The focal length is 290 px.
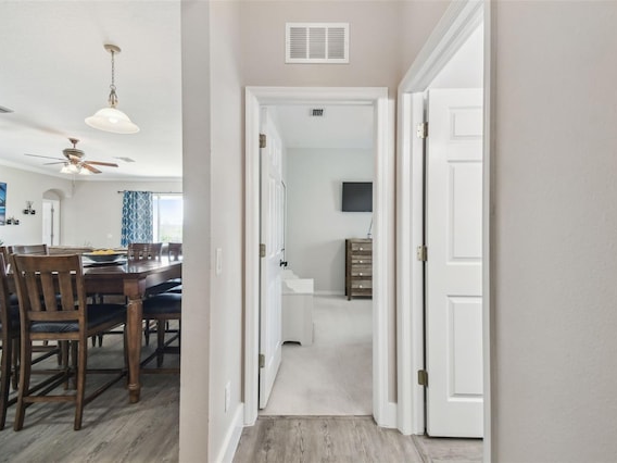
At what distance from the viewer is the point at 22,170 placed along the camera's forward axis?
20.8ft

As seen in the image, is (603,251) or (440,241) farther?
(440,241)

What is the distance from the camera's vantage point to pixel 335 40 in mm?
1775

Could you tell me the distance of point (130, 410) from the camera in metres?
1.88

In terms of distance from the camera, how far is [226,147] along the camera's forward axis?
4.67ft

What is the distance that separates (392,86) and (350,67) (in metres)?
0.28

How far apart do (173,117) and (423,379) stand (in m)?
4.01

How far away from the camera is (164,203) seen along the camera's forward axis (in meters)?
8.07

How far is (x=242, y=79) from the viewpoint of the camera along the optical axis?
5.75ft

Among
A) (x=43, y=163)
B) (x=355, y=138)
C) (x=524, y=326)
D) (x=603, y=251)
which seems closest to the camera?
(x=603, y=251)

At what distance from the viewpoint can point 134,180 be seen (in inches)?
310

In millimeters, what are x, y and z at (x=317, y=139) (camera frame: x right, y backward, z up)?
(154, -4768, 1525)

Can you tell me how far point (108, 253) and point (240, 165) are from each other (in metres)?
2.31

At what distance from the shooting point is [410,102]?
5.42ft

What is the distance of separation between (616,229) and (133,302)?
228cm

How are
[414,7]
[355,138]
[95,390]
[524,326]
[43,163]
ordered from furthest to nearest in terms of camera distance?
1. [43,163]
2. [355,138]
3. [95,390]
4. [414,7]
5. [524,326]

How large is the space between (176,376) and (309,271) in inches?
123

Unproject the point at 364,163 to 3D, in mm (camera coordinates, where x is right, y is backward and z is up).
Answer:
(1030, -5277, 1251)

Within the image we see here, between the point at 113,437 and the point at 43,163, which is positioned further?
the point at 43,163

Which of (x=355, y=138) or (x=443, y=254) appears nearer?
(x=443, y=254)

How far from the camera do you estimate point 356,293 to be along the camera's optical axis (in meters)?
4.85

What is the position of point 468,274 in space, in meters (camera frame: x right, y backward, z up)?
(0.90, -1.60, -0.24)

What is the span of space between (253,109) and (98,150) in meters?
5.10
